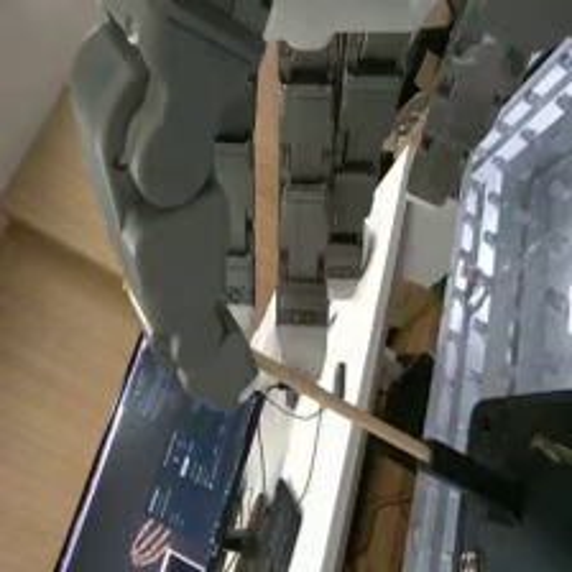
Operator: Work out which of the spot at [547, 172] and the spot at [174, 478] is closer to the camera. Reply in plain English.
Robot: The spot at [547, 172].
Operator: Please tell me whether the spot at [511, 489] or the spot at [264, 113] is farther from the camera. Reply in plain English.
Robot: The spot at [264, 113] is the farther one.
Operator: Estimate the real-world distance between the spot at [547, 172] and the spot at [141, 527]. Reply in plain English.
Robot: Just about 87.3 centimetres.
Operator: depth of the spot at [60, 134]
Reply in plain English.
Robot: Roughly 246.5 centimetres.
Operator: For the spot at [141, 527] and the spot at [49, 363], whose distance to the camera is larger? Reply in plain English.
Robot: The spot at [49, 363], by depth.
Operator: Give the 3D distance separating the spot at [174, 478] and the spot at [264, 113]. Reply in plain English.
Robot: They're about 287.3 centimetres apart.
